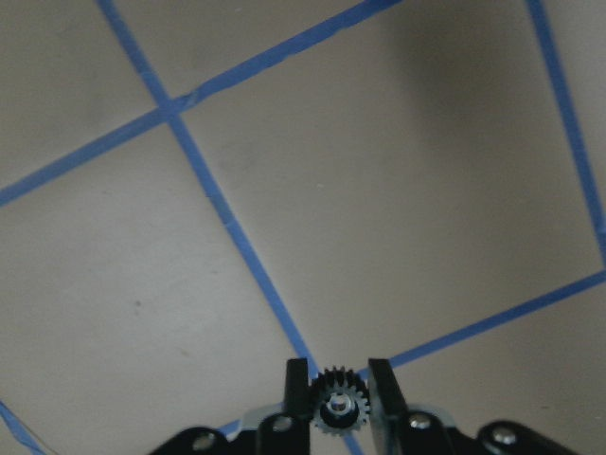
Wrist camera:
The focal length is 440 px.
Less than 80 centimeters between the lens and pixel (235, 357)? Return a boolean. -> true
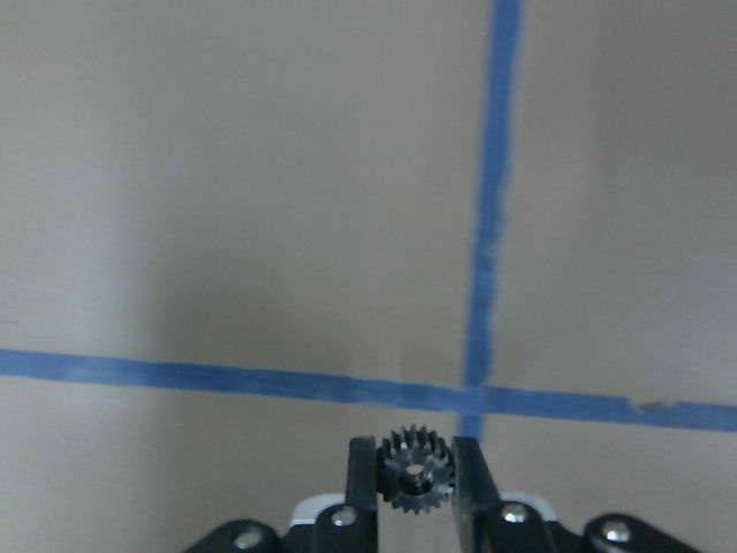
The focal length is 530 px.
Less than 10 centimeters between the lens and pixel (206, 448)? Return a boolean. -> false
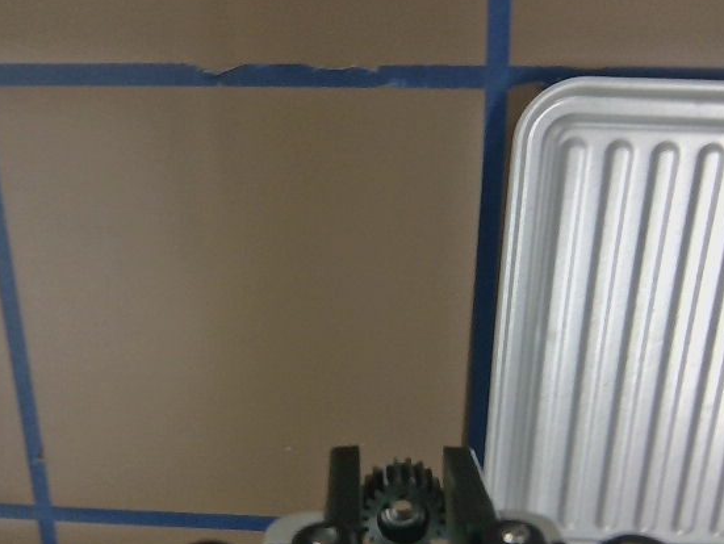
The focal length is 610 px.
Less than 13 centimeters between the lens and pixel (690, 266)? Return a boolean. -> false
